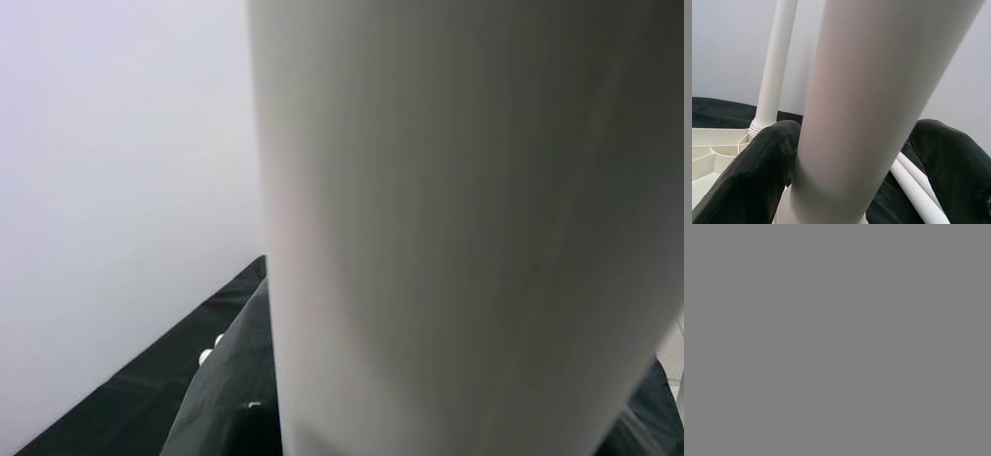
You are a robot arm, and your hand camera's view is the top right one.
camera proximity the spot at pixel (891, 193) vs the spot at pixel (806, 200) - The spot at pixel (806, 200).
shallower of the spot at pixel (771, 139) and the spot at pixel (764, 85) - The spot at pixel (771, 139).
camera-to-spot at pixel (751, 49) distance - 46.2 centimeters.
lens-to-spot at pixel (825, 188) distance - 6.9 centimeters.
